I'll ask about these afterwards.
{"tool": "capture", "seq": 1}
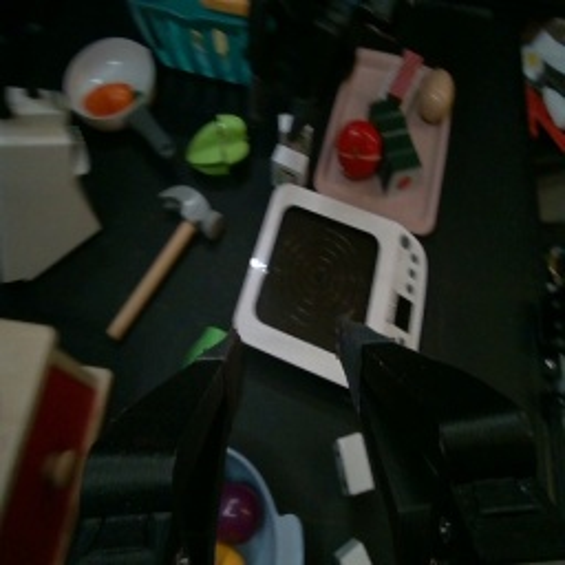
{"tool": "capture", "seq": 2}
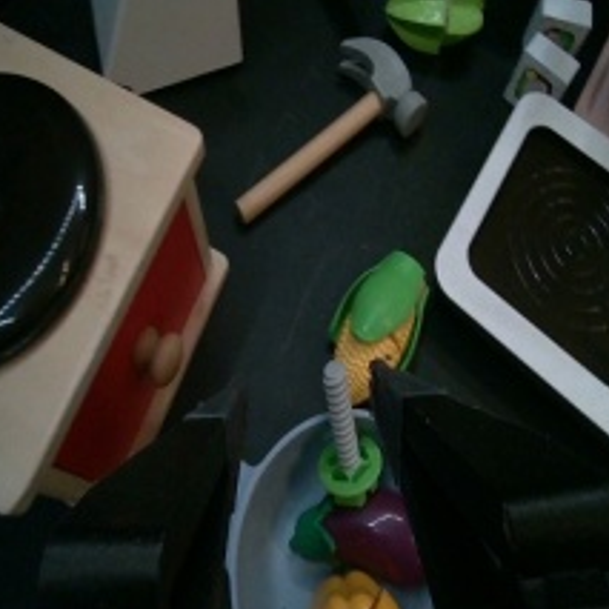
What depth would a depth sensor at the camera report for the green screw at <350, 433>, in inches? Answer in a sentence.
The z-distance from the camera to the green screw at <350, 433> is 9.1 in.
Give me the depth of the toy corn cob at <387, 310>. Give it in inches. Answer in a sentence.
The distance from the camera to the toy corn cob at <387, 310> is 11.0 in.
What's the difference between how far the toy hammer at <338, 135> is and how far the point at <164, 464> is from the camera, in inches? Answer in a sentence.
The range offset of the toy hammer at <338, 135> beyond the point at <164, 464> is 10.2 in.
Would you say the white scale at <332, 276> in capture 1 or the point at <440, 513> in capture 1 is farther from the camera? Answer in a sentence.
Seen from the camera, of the white scale at <332, 276> in capture 1 and the point at <440, 513> in capture 1 the further one is the white scale at <332, 276> in capture 1.
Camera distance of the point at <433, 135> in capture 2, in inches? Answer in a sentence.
In camera coordinates, the point at <433, 135> in capture 2 has a depth of 14.6 in.
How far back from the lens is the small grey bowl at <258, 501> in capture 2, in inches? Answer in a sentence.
Seen from the camera, the small grey bowl at <258, 501> in capture 2 lies at a depth of 9.5 in.
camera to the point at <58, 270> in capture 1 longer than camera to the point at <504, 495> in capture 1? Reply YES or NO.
YES.
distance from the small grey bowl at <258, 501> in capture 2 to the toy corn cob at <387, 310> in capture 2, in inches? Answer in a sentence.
Going straight from the small grey bowl at <258, 501> in capture 2 to the toy corn cob at <387, 310> in capture 2 covers 4.6 in.
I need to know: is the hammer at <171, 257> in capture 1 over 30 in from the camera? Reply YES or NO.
NO.
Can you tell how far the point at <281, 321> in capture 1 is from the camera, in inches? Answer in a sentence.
The camera sees the point at <281, 321> in capture 1 at a depth of 13.4 in.
